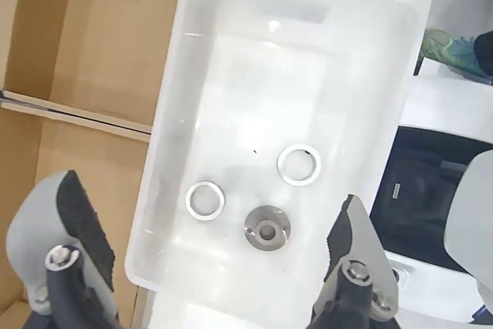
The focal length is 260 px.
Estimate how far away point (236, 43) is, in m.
0.308
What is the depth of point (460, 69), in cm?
78.0
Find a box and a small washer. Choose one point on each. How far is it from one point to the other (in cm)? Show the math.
Box: pixel (44, 63), depth ~ 33.7 cm
Small washer: pixel (204, 183), depth ~ 31.9 cm
Gap across the image ~ 26.7 cm
Depth gap = 33.7 - 31.9 = 1.8 cm
Total distance = sqrt(gap across the image**2 + depth gap**2) = sqrt(26.7**2 + 1.8**2) = 26.8 cm
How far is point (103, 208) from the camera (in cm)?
35.9
